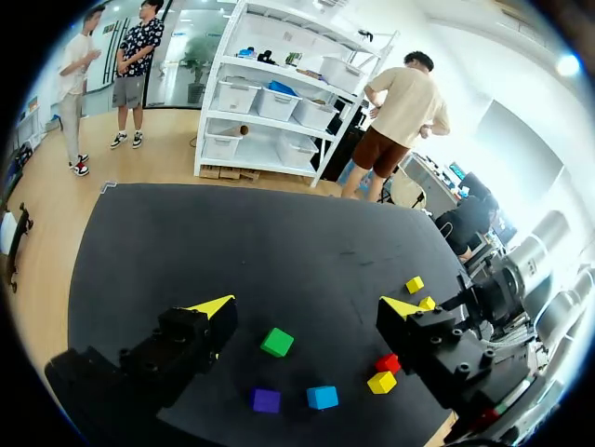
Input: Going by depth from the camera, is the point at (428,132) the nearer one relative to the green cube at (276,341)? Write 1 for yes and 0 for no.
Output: 0
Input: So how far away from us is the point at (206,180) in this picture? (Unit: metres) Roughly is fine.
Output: 1.44m.
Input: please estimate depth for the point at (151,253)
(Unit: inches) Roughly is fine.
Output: 9in.
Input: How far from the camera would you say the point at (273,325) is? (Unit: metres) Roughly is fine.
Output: 0.26m.
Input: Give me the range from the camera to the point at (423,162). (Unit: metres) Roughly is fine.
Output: 2.45m.
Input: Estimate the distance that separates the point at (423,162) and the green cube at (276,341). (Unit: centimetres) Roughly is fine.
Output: 308cm.
